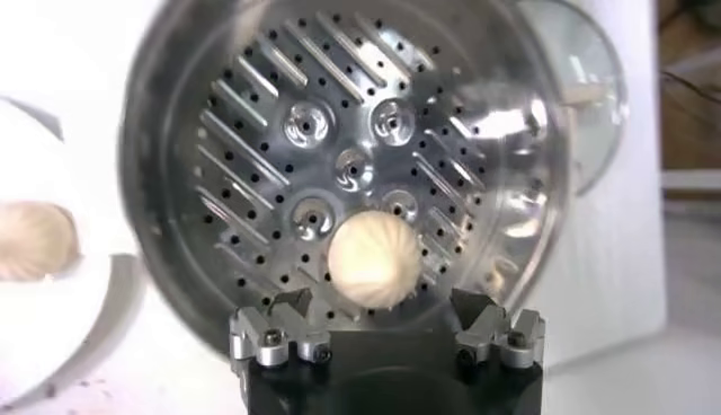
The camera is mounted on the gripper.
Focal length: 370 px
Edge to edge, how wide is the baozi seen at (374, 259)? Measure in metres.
0.072 m
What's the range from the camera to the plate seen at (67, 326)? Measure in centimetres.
35.7 cm
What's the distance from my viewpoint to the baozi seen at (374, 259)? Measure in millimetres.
269 mm
